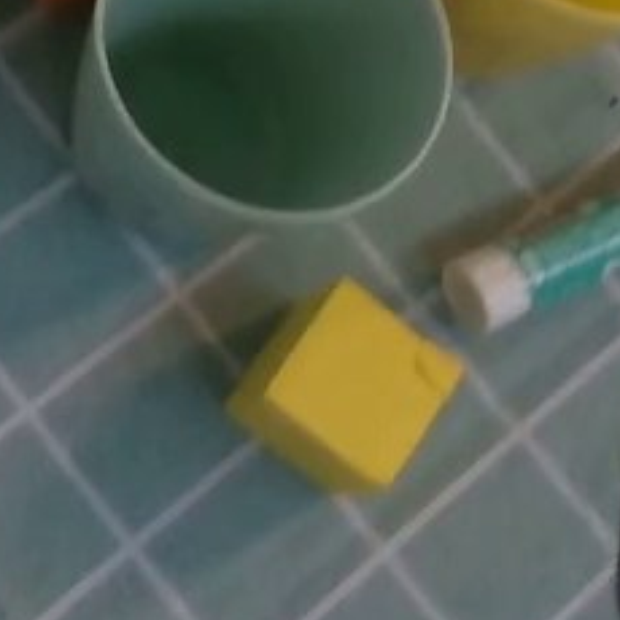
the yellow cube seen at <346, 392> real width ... 3.8 centimetres.
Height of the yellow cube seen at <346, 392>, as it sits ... 3.6 centimetres.
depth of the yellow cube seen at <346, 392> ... 36.6 centimetres.
